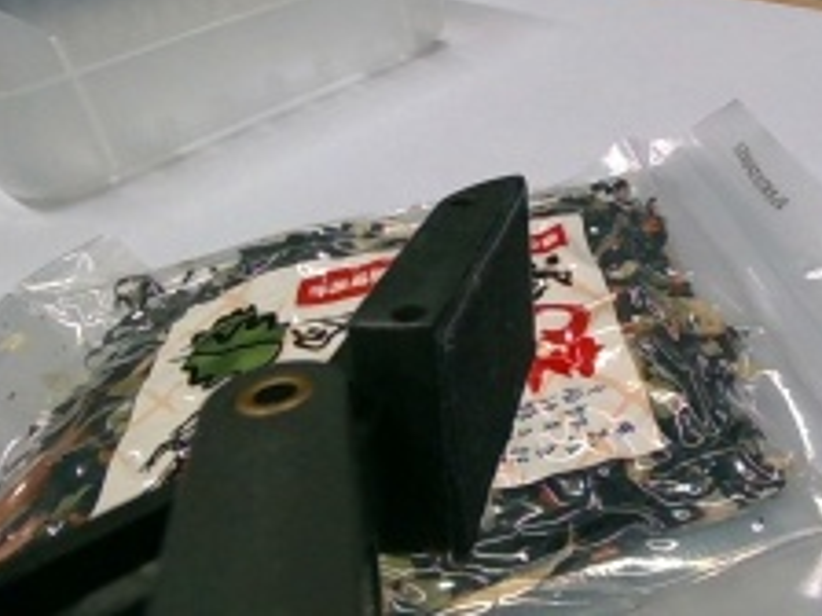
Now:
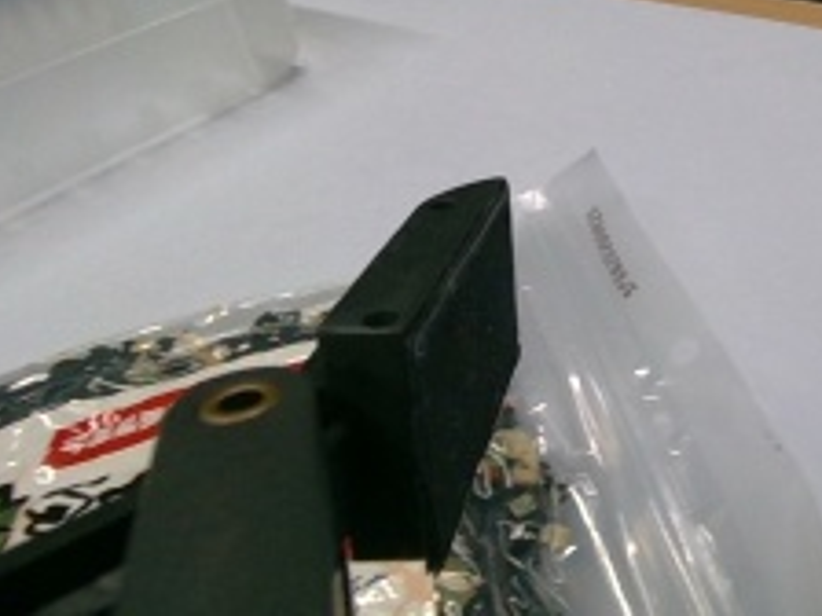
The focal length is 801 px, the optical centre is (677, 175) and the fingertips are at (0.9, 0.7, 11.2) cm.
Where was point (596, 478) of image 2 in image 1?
[771, 336]
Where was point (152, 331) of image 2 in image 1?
[362, 218]
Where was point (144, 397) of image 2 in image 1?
[371, 260]
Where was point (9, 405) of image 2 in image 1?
[257, 261]
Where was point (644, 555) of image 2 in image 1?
out of view
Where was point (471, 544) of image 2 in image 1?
[674, 370]
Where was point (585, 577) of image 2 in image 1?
[773, 401]
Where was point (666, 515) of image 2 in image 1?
out of view
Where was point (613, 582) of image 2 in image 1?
[801, 401]
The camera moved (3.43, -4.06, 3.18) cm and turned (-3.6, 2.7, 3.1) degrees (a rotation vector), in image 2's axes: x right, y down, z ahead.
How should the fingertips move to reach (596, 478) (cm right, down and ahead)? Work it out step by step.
Match in image 1: (771, 336)
Lens distortion: small
Corrected for the turn = (771, 336) rotated by (3.6, -2.7, -3.1) degrees = (739, 279)
Parallax in y = 279 − 478 = -199 px
Pixels from centre = 279 − 175 = 104 px
Depth = (focal length × move down − pixels from centre × move ahead) / parallax = (801 × (-4.06) − 104 × 3.18) / (-199) = (-3252.06 − 330.72) / (-199) = -3582.78 / (-199) = 18.0 cm
Right of the camera = (x − centre x) × depth / focal length = (596 − 677) × 18.0 / 801 = -1.8 cm
Down from the camera = (y − centre y) × depth / focal length = (478 − 175) × 18.0 / 801 = 6.8 cm
From the fingertips = (right, down, depth) − fingertips = (-1.8, 6.8, 18.0) − (0.9, 0.7, 11.2) = (-2.7, 6.1, 6.8) cm
Between the fingers? no
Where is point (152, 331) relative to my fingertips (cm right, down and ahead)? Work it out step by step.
Match in image 1: (362, 218)
Lens distortion: small
Corrected for the turn = (362, 218) rotated by (3.6, -2.7, -3.1) degrees = (320, 186)
Parallax in x = 320 − 152 = 168 px
Pixels from centre = 320 − 677 = -357 px
Depth = (focal length × move right − pixels from centre × move ahead) / parallax = (801 × 3.43 − (-357) × 3.18) / 168 = (2747.43 − (-1135.26)) / 168 = 3882.69 / 168 = 23.1 cm
Right of the camera ≈ -15.3 cm
Down from the camera ≈ 4.6 cm
From the fingertips = (right, down, depth) − fingertips = (-15.3, 4.6, 23.1) − (0.9, 0.7, 11.2) = (-16.2, 3.9, 11.9) cm
Between the fingers? no
